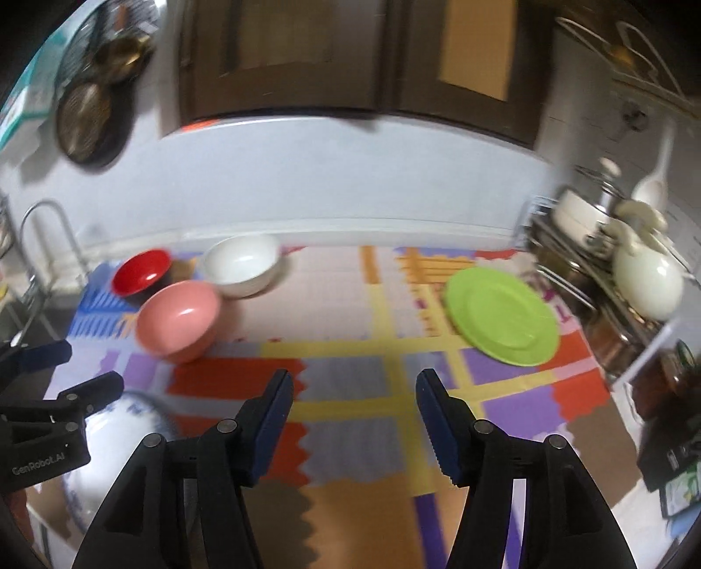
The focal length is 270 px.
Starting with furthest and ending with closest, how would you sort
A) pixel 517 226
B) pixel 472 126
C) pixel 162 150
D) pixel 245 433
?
pixel 517 226, pixel 472 126, pixel 162 150, pixel 245 433

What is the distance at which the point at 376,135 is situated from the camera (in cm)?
36.2

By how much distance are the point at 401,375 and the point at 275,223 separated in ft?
1.07

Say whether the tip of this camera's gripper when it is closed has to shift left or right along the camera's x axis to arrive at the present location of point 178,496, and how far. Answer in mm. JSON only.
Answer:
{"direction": "left", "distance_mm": 52}

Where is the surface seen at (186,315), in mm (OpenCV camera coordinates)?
(-234, 20, 323)

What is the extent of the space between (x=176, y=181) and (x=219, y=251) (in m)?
0.15

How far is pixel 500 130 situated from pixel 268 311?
1.818 ft

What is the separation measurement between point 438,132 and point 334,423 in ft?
1.46

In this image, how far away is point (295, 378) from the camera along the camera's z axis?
296 mm

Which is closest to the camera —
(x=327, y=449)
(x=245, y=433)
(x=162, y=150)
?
(x=245, y=433)

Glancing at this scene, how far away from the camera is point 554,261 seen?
40.0 centimetres

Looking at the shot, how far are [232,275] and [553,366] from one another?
1.735 ft

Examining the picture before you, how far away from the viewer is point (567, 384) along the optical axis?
0.30 meters

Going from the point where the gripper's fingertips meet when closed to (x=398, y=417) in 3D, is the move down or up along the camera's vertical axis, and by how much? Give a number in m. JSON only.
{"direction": "down", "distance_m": 0.090}

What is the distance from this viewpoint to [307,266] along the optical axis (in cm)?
43.7

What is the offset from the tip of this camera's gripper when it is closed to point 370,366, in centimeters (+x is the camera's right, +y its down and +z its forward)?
(1.7, 4.2, 18.7)

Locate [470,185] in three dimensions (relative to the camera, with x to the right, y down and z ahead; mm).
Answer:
(214, -215, 436)

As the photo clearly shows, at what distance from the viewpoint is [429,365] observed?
1.057 ft

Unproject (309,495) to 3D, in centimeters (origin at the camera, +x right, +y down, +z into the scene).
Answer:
(-4.3, 18.2, 20.2)

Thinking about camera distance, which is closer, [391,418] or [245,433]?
[245,433]

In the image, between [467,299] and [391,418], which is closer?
[391,418]

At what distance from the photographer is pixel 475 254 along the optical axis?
50.7 centimetres

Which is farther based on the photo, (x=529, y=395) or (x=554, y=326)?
(x=554, y=326)

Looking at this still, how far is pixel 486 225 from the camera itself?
1.649 feet

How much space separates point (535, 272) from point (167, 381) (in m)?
0.64

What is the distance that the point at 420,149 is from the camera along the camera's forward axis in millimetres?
383

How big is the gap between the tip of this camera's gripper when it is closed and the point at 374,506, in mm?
171
